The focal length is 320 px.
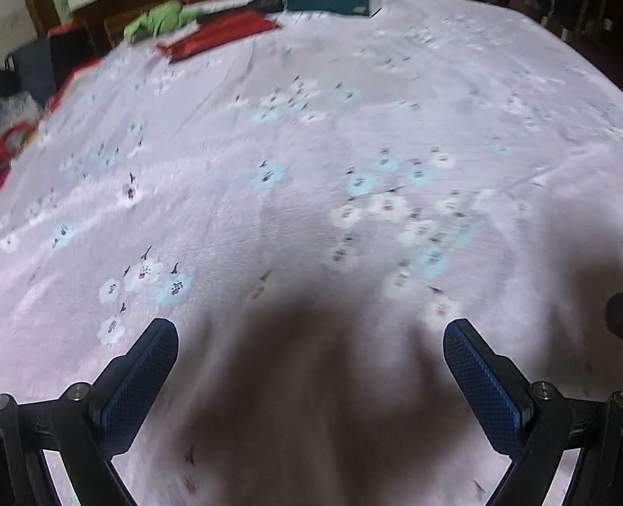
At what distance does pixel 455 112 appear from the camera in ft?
0.83

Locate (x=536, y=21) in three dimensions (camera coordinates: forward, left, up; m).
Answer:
(1.989, -2.268, 2.240)

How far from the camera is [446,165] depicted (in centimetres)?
21.5

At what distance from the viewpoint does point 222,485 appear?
0.12 m

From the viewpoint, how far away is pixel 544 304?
0.496ft

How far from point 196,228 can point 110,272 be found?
6.6cm

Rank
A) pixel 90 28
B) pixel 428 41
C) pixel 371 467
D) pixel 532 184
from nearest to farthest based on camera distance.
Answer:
1. pixel 371 467
2. pixel 532 184
3. pixel 428 41
4. pixel 90 28

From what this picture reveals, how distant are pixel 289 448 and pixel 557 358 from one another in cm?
14.7

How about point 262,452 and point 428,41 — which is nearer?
point 262,452

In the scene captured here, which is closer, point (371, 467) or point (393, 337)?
point (371, 467)

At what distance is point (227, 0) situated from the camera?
529 millimetres

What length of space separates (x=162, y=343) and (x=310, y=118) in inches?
8.50

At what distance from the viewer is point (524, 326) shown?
0.15 m

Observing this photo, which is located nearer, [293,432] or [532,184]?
[293,432]

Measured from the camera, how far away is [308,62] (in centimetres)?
31.8

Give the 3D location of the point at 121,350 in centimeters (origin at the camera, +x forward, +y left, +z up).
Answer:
(15.2, 10.5, -5.6)

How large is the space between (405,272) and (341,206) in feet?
0.19

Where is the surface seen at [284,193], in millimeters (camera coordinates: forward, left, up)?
(207, 18, 38)

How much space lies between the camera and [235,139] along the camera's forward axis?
24.4cm

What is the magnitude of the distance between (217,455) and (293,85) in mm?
307

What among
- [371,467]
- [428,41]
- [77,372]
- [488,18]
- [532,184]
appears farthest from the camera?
[488,18]

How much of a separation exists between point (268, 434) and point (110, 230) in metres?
0.17

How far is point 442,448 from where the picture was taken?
11.9cm
